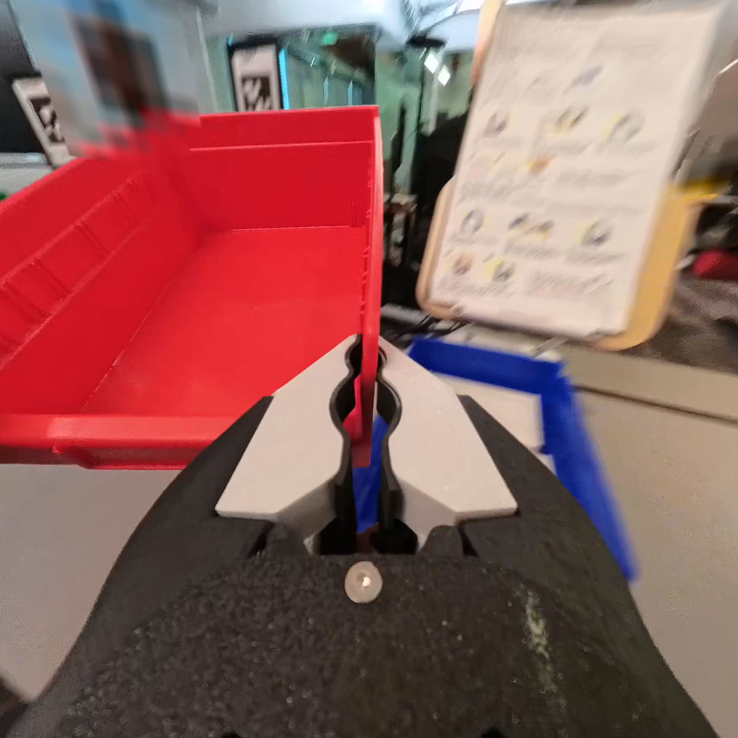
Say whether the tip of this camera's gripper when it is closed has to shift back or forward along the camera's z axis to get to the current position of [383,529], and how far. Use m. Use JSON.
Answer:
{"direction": "forward", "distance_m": 0.128}

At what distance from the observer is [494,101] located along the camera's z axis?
483mm

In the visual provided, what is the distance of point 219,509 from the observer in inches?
2.54

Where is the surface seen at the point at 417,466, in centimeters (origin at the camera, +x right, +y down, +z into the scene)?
(1.1, 2.3, 7.3)

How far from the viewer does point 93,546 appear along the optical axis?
0.307 meters

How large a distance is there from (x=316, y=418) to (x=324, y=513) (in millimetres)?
25

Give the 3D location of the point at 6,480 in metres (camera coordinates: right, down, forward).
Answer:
(-0.426, 0.131, 0.364)

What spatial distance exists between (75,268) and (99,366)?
6.7cm

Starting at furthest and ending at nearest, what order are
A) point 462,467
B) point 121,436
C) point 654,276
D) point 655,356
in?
point 655,356, point 654,276, point 121,436, point 462,467

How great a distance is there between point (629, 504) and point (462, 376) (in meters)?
0.247

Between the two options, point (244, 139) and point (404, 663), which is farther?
point (244, 139)

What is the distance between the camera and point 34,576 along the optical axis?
0.284 meters

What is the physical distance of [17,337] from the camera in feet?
0.565

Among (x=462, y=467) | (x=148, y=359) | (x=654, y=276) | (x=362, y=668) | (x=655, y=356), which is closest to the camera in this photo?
(x=362, y=668)

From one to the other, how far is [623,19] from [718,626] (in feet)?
2.424

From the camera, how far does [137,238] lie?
25.4 centimetres

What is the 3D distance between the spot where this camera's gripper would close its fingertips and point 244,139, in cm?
25.3

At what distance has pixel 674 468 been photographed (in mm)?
411

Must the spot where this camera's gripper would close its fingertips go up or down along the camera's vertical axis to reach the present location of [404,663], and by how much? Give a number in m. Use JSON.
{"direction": "down", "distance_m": 0.055}

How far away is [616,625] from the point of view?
0.157 ft

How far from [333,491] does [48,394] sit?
0.213 meters

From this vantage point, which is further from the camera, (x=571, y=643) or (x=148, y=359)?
(x=148, y=359)

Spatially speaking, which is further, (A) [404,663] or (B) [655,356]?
(B) [655,356]

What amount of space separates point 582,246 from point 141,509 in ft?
2.180

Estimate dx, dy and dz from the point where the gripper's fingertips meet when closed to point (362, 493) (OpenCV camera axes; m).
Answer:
(-0.005, 0.138, 0.155)

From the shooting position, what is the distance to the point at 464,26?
3.907m

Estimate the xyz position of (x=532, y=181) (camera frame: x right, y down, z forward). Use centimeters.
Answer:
(24.8, -28.6, 47.1)
